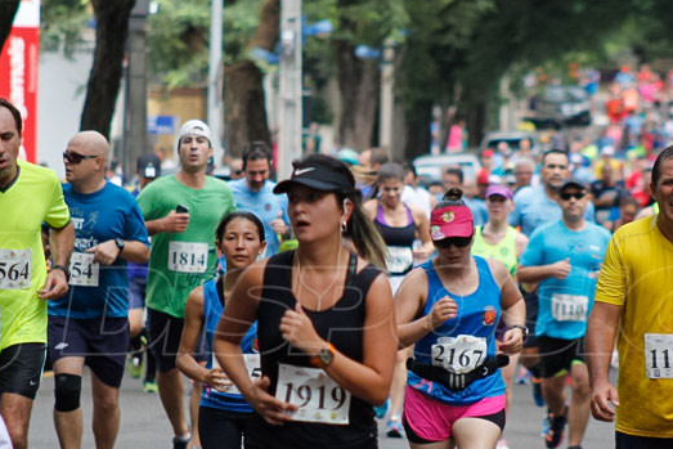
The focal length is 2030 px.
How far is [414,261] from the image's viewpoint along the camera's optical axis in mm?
15060

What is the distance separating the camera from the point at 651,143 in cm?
5890

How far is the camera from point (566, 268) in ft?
40.8

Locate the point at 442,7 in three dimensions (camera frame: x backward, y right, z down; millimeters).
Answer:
(-47328, 2455, -5052)

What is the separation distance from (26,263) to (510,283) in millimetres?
2083

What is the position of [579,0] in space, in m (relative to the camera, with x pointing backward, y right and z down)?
(-46.10, 5.52, -5.08)

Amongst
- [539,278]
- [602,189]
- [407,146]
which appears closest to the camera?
[539,278]

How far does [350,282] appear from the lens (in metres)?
5.94

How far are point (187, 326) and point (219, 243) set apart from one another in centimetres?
38

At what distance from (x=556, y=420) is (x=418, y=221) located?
212 cm

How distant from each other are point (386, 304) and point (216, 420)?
2189 mm

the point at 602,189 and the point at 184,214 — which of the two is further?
the point at 602,189

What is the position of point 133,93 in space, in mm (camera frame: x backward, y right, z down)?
(-27708, -2755, -1777)

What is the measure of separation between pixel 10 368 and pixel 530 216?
27.4 ft

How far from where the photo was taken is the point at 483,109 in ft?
205

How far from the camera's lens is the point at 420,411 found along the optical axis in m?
8.49

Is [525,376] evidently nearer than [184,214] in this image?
No

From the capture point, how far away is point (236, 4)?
46.4 metres

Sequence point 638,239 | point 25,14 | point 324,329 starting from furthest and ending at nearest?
point 25,14, point 638,239, point 324,329

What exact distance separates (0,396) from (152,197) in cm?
356

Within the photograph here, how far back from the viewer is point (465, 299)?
8614 millimetres

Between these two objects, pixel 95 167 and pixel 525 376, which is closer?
pixel 95 167

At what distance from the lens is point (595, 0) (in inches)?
1820
